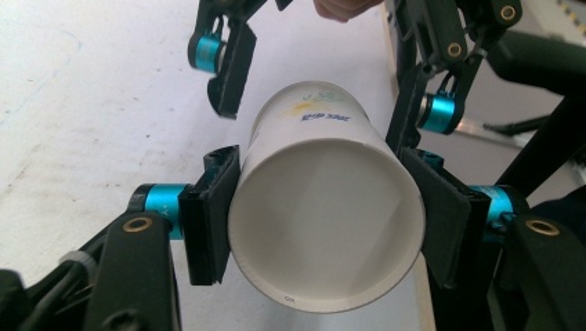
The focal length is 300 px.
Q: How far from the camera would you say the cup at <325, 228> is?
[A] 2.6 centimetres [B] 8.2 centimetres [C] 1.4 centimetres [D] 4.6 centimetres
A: B
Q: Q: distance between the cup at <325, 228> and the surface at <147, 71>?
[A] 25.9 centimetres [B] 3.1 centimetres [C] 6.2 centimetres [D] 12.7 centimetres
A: A
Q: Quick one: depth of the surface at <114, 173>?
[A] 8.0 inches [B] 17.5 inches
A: A
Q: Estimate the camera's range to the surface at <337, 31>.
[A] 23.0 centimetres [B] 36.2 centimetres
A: B
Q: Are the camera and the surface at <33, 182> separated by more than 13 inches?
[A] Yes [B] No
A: B
